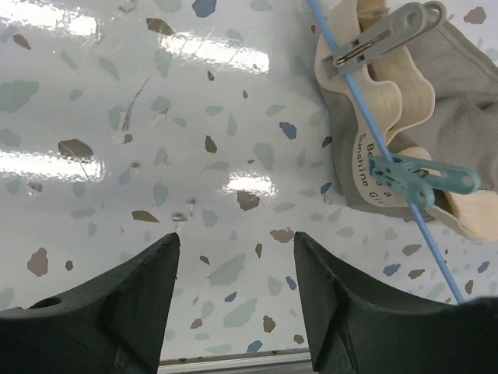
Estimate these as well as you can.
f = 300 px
During a left-to-right gripper sweep in the camera's view, is the teal clip at x=408, y=178 reached after or before the gripper's present spot?
After
To nudge the teal clip at x=408, y=178 with the gripper, which way should the gripper head, left or right, from the camera's view?
Right
